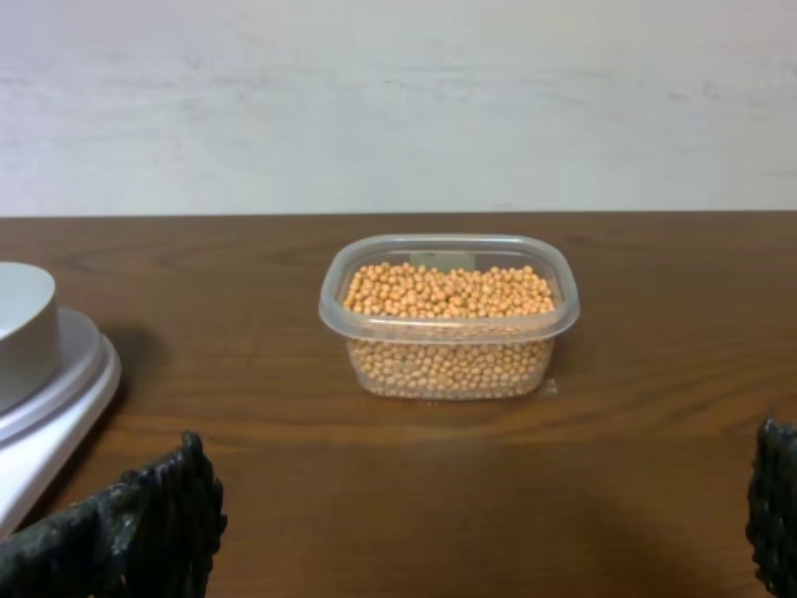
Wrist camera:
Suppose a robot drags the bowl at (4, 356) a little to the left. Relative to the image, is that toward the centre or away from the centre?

Away from the centre.

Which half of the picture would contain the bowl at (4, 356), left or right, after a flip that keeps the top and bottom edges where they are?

Right.

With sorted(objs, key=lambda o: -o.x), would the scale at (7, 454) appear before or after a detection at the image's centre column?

After.

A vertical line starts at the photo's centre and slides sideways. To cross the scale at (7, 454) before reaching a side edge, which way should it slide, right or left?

Left.

